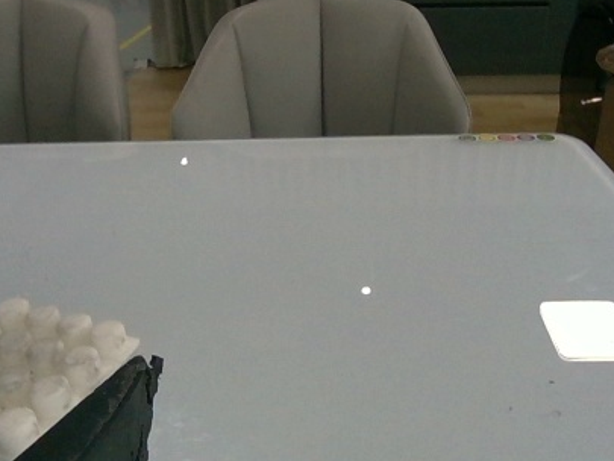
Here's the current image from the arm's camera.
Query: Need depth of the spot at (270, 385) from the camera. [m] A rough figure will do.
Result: 0.46
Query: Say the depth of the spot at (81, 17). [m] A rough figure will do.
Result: 1.03
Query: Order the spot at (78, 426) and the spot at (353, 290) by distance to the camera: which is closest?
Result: spot at (78, 426)
